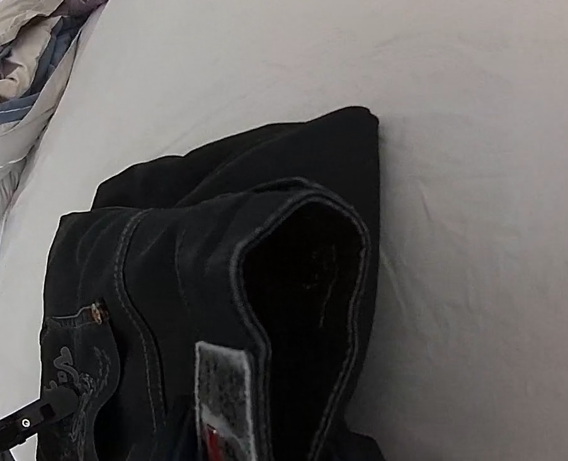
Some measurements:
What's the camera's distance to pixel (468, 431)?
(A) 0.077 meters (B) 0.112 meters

A

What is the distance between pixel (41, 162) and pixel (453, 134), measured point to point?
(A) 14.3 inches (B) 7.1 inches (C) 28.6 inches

C

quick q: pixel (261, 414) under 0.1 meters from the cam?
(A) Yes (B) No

A

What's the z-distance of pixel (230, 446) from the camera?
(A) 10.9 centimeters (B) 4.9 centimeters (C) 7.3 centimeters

C

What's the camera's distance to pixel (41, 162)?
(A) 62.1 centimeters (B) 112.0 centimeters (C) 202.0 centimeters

A

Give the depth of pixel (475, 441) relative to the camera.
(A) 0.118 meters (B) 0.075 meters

B

